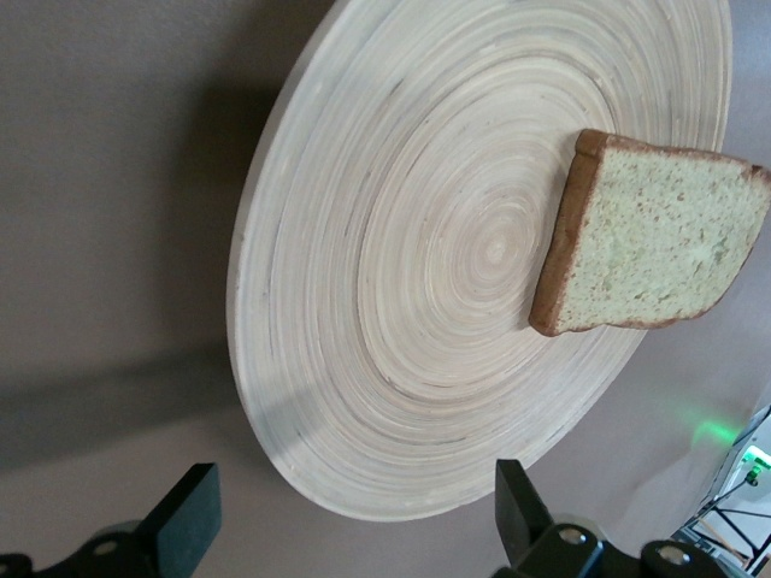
three-part fingertip move to the round light-wood plate @ (392, 367) (centimetres) = right by 1.2, then up by 2.1, then forward by 6.5
remaining end effector advance to the bread @ (657, 229) (centimetres) = 10.7
the bread @ (657, 229) offset above or below gripper aim (wrist camera) (centimetres) = up by 9.0
